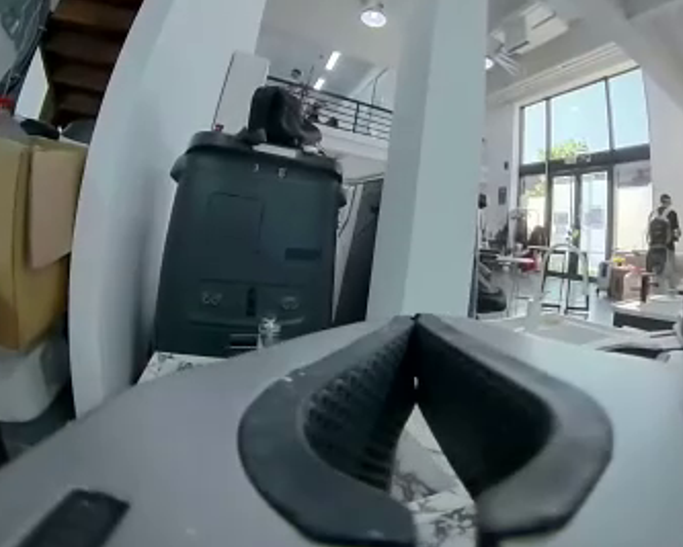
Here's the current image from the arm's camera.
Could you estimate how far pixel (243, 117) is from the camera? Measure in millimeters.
1914
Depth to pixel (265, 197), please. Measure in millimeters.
940
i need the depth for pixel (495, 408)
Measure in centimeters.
7.6
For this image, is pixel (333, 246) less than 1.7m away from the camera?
Yes
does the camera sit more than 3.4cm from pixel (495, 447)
Yes
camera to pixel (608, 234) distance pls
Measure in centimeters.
444.2
